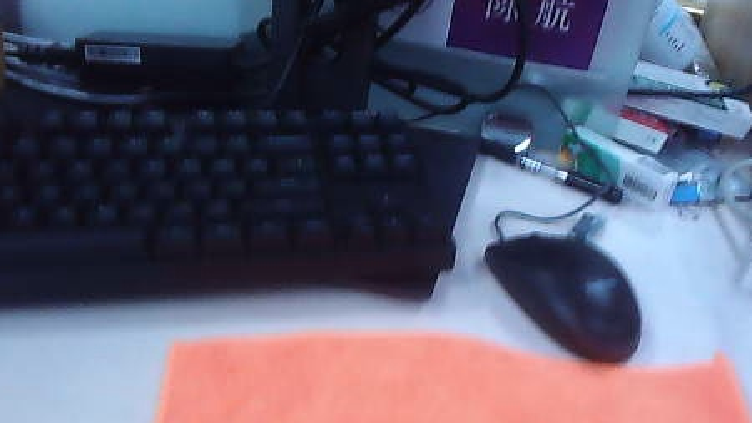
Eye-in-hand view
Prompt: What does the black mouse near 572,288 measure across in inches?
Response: roughly 2.3 inches

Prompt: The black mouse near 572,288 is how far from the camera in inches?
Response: About 16.4 inches.

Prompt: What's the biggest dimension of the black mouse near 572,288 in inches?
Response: Roughly 3.6 inches.

